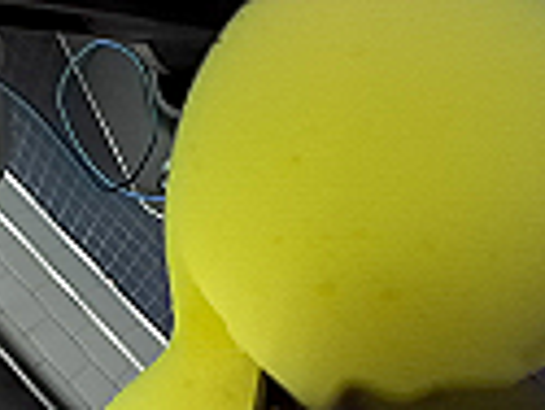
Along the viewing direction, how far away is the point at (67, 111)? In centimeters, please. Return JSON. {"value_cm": 81.4}
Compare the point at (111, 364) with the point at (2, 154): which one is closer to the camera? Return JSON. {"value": "point at (2, 154)"}
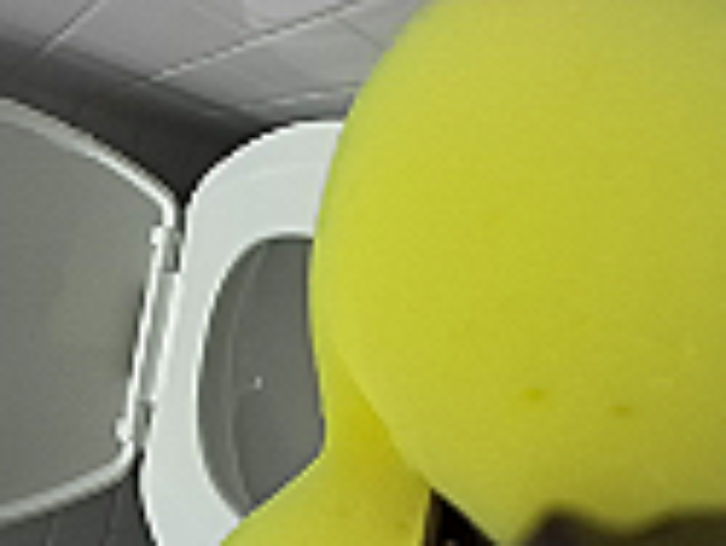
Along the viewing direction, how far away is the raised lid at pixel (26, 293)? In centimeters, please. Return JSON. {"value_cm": 49.0}
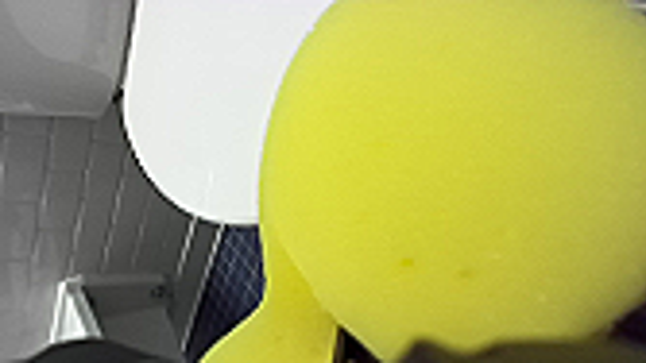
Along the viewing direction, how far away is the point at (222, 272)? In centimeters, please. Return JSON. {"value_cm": 114.6}
